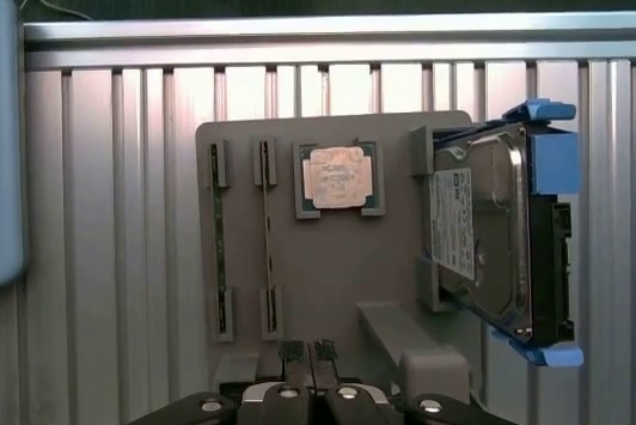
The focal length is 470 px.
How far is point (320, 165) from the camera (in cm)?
34.0
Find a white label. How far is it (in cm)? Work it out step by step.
Position in the image: (451, 222)
Opposite edges: (450, 170), (453, 271)
Size in pixels = √((453 - 450)² + (271 - 170)²) = 101 px
True size ≈ 6.2 cm
Depth = focal length · true size / size in pixels = 470 · 6.2 / 101 = 28.9 cm
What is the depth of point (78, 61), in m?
0.364
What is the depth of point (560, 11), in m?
1.159
